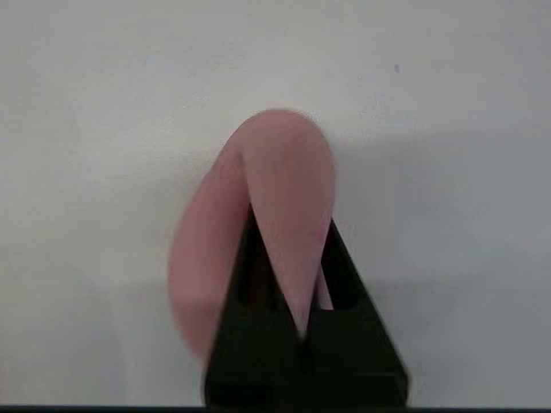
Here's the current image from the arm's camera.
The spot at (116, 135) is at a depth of 0.179 metres.
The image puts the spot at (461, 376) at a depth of 0.197 metres.
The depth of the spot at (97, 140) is 0.179 metres.
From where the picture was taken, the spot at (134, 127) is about 0.179 metres away.
